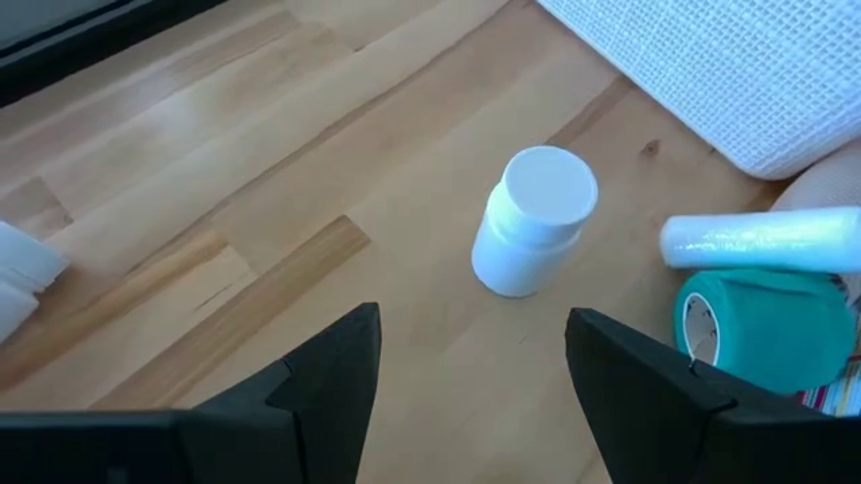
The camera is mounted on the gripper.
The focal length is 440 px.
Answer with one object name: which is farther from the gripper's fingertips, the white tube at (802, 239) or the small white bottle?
The white tube
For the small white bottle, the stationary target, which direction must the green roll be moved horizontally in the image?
Left
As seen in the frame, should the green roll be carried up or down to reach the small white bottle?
Up
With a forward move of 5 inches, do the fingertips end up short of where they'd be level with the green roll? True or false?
False
